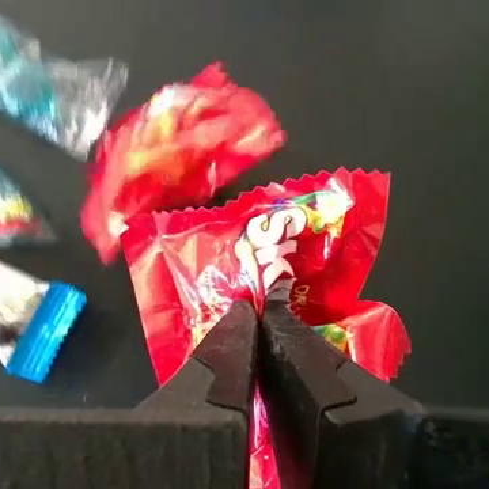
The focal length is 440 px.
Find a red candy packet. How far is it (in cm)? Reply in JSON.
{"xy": [284, 245], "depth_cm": 9.8}
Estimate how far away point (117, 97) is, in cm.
17.7
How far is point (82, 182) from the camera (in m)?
0.169
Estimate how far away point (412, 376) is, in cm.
17.0
